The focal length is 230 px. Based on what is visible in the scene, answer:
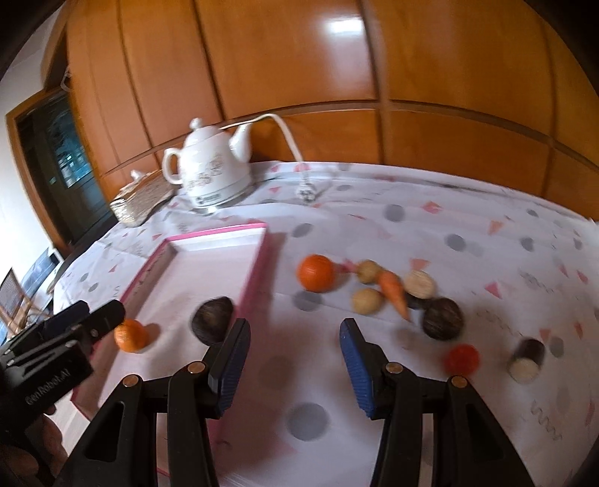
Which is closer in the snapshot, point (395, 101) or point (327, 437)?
point (327, 437)

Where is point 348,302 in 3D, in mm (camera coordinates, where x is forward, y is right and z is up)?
(218, 53, -40)

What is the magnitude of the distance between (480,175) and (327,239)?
35.2 cm

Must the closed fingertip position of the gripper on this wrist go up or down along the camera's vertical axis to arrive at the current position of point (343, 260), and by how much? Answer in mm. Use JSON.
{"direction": "up", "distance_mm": 38}

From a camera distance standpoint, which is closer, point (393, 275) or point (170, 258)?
point (393, 275)

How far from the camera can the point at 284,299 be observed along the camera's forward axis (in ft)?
0.76

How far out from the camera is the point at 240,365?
9.0 cm

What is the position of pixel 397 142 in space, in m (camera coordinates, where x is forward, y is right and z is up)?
(0.370, 0.199, 0.229)

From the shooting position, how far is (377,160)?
41.2cm

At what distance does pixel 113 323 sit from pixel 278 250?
0.21 metres

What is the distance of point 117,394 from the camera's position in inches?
2.05

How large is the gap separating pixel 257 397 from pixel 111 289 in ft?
1.14

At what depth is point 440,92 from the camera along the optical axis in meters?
0.26

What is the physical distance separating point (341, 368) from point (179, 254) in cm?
30.1

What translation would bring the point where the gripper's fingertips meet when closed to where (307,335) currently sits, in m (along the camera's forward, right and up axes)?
(0.068, 0.011, -0.030)

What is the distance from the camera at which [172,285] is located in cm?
28.4

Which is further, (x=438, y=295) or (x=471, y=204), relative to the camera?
(x=471, y=204)

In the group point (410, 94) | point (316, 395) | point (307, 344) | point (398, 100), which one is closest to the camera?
point (316, 395)

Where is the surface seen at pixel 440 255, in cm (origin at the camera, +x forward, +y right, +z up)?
(24.3, 18.0, 0.7)

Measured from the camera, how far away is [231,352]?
0.278 ft

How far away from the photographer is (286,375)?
6.77 inches

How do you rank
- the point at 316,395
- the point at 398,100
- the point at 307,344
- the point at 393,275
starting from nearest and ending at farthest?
the point at 316,395
the point at 307,344
the point at 393,275
the point at 398,100

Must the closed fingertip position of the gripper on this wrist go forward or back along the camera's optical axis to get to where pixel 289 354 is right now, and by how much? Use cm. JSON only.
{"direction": "forward", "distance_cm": 5.7}

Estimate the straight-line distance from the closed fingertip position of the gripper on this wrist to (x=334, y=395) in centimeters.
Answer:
7.6

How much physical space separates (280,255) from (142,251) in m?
0.31

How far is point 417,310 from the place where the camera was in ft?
0.64

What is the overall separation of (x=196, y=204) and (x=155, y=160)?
18.20 inches
